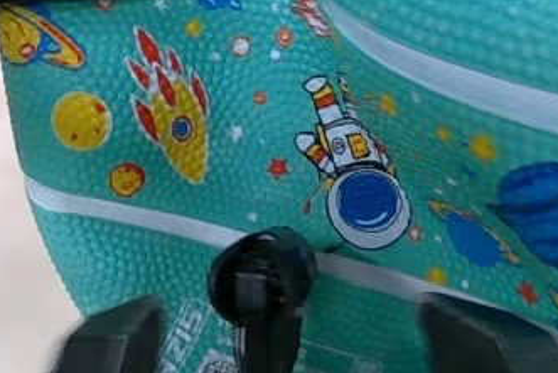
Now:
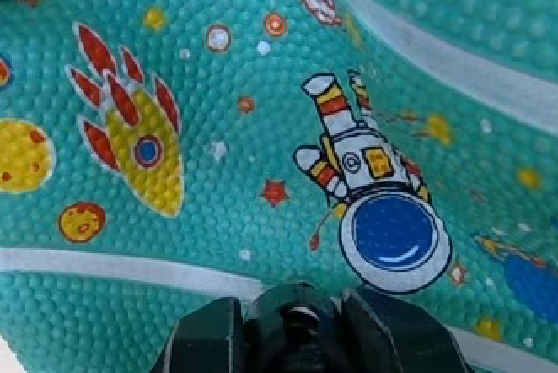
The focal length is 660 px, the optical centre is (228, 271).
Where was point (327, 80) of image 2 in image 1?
[322, 80]
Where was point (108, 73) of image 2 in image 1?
[156, 65]
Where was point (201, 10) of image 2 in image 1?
[229, 24]
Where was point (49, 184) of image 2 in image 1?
[105, 146]
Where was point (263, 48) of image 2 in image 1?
[275, 54]
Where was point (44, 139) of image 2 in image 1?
[105, 110]
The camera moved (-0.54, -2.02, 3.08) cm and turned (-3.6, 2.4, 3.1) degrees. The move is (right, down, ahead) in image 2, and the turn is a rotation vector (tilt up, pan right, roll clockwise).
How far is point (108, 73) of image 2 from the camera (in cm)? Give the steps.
Match in image 1: (156, 65)
Lens distortion: small
Corrected for the turn = (156, 65) rotated by (3.6, -2.4, -3.1) degrees = (113, 22)
Parallax in y = 22 − 73 = -51 px
Pixels from centre = 22 − 271 = -249 px
Depth = (focal length × move down − pixels from centre × move ahead) ÷ parallax = (660 × (-2.02) − (-249) × 3.08) ÷ (-51) = (-1333.2 − (-766.92)) ÷ (-51) = -566.28 ÷ (-51) = 11.1 cm
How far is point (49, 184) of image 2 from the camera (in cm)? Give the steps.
Match in image 1: (105, 146)
Lens distortion: small
Corrected for the turn = (105, 146) rotated by (3.6, -2.4, -3.1) degrees = (66, 109)
Parallax in y = 109 − 184 = -75 px
Pixels from centre = 109 − 271 = -162 px
Depth = (focal length × move down − pixels from centre × move ahead) ÷ parallax = (660 × (-2.02) − (-162) × 3.08) ÷ (-75) = (-1333.2 − (-498.96)) ÷ (-75) = -834.24 ÷ (-75) = 11.1 cm
